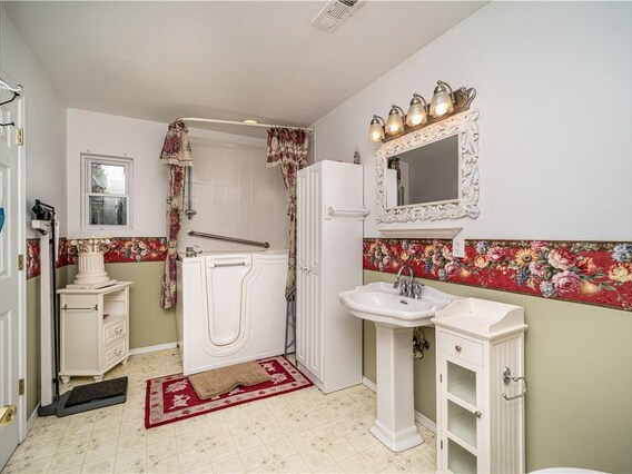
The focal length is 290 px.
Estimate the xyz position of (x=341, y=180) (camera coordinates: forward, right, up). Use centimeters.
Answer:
(233, 19, 44)

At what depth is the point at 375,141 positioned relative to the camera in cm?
226

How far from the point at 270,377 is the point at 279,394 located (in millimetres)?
260

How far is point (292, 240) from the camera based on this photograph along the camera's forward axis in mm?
2767

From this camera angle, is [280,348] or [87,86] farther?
[280,348]

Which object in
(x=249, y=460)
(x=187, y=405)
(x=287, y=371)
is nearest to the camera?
(x=249, y=460)

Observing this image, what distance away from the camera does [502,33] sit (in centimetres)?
154

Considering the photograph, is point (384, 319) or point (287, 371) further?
point (287, 371)

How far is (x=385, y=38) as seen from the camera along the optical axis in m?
1.82

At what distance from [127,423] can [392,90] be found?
115 inches

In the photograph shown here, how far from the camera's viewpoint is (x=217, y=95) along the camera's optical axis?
8.03 feet

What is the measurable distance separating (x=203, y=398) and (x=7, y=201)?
5.72 ft

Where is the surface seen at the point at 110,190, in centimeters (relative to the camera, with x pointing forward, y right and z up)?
(289, -211, 47)

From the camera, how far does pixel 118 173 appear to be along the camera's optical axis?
9.61ft

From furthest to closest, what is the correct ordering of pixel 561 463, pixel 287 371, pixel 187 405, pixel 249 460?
1. pixel 287 371
2. pixel 187 405
3. pixel 249 460
4. pixel 561 463

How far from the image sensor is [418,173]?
6.53 ft

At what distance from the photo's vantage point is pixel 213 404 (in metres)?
2.11

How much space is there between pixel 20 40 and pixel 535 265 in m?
3.09

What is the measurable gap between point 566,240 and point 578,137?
431 mm

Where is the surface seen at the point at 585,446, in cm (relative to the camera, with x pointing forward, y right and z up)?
(127, 110, -86)

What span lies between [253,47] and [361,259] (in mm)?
1709

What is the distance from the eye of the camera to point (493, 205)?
1.58 meters

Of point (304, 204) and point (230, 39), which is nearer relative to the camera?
point (230, 39)
